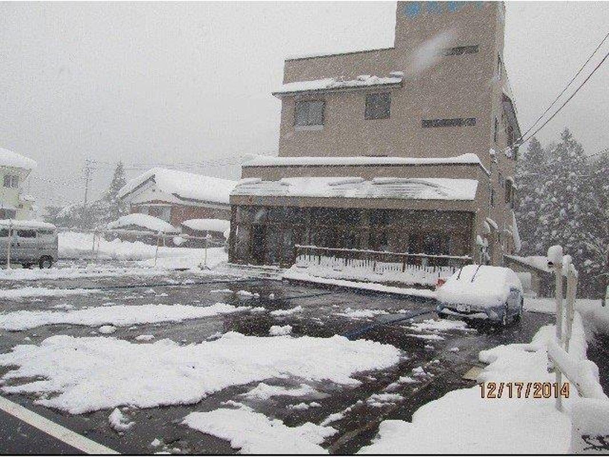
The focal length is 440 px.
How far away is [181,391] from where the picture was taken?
5.14 metres

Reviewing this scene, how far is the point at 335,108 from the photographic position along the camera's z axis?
25.7 meters

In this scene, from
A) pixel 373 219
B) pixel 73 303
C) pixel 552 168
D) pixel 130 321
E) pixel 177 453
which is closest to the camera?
pixel 177 453

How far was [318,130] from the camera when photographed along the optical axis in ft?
85.5

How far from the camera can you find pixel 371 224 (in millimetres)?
21781

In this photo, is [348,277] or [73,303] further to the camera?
[348,277]

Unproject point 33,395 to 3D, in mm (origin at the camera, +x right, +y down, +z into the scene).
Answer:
(-2929, 1799, 4797)

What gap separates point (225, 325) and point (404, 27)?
21.8m

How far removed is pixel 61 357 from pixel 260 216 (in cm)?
1860

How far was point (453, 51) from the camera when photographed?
77.0ft

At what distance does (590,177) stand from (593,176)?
1200 millimetres

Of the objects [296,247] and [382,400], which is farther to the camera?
[296,247]

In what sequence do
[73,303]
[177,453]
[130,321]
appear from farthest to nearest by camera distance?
[73,303] → [130,321] → [177,453]

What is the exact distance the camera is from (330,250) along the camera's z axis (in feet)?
70.6

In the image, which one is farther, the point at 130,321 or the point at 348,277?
the point at 348,277

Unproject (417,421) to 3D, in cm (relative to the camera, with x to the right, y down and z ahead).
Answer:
(118, 202, 464)

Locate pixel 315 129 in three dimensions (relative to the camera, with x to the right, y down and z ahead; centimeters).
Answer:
(66, -583, 2612)

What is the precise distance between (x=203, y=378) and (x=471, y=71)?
2221 centimetres

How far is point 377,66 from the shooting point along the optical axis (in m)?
25.1

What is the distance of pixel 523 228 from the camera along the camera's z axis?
5028 centimetres

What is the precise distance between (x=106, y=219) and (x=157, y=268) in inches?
1687

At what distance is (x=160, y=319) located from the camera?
30.8 feet

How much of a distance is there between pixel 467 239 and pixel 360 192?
5423 mm
